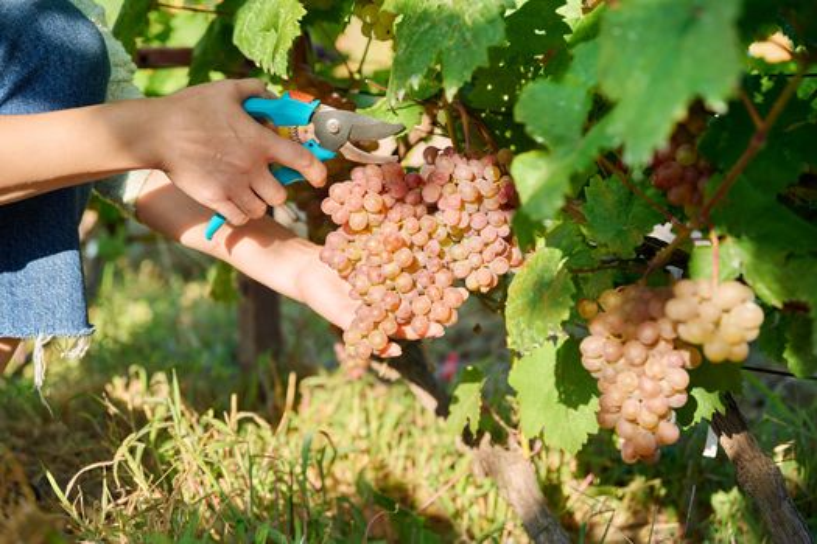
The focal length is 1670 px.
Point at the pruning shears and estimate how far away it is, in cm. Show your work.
Location: (315, 134)
Endpoints: (210, 218), (402, 125)
Apparent size = √((402 − 210)² + (218 − 125)²) = 213 px
Actual size ≈ 20.0 cm
Depth = focal length × actual size ÷ apparent size = 1670 × 20.0 ÷ 213 = 156.8 cm
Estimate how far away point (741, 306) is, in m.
1.29
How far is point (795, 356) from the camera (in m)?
1.43
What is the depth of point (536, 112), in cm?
125.6
